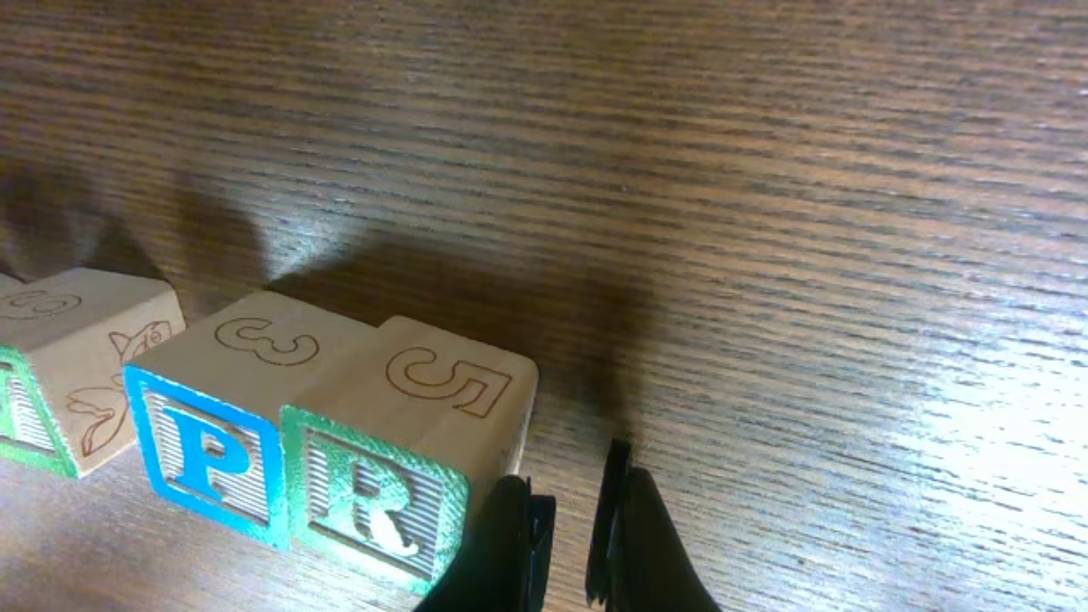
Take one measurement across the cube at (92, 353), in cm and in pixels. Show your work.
Actual size: about 4.3 cm
Edges: (92, 271), (92, 470)
Size in pixels = 470 - 271 = 199 px
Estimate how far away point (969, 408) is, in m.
0.079
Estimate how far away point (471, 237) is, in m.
0.093
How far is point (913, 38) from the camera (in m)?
0.064
